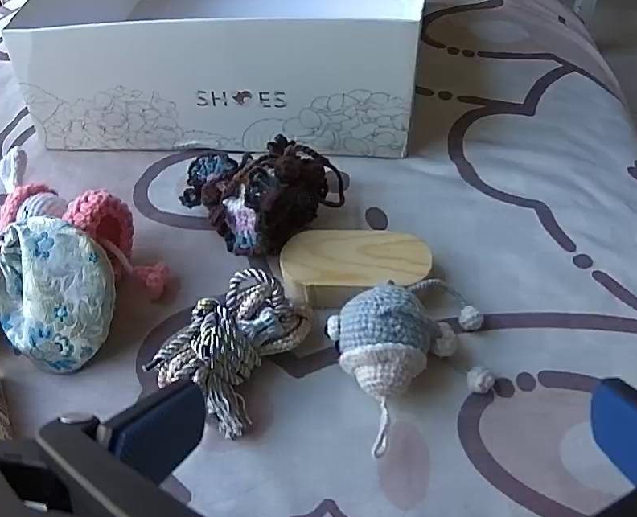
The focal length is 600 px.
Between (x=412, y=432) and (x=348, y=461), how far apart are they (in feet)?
0.120

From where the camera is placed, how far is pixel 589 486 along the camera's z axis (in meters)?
0.263

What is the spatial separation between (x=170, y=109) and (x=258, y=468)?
259 millimetres

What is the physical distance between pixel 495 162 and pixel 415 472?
238 millimetres

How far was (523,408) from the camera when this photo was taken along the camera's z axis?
0.961 feet

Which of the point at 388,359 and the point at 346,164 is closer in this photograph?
the point at 388,359

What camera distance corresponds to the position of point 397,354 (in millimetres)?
290

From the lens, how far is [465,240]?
1.225 ft

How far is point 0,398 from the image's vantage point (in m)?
0.291

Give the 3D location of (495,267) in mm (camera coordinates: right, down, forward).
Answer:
(109, 6, 357)

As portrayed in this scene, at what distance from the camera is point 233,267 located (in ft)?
1.254

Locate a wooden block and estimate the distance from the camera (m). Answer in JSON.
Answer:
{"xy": [357, 264], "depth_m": 0.342}

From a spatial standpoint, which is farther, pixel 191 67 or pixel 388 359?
pixel 191 67

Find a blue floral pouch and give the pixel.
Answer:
[56,297]

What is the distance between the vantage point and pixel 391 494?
0.918ft

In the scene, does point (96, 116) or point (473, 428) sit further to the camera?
point (96, 116)

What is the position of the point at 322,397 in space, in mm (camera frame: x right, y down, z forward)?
(1, 75, 317)

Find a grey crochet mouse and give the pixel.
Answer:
(390, 336)

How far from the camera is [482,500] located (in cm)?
27.0

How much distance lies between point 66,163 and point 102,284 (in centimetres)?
15.0

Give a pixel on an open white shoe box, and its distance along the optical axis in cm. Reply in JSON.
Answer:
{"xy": [228, 79], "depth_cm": 39.7}
